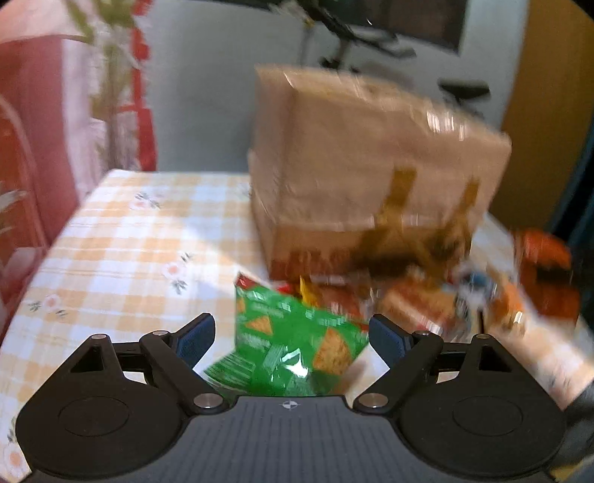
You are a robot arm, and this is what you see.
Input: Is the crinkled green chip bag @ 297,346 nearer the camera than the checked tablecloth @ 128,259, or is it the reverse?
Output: The crinkled green chip bag.
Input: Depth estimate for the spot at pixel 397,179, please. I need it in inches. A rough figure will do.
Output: 10 in.
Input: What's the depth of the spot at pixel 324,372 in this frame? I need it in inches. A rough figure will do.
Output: 7 in.
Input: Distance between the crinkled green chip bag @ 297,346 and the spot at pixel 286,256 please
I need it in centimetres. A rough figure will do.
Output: 12 cm.
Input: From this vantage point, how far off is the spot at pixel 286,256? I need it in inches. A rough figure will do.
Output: 11 in.
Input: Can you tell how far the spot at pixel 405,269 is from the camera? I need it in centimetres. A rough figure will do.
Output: 34 cm.
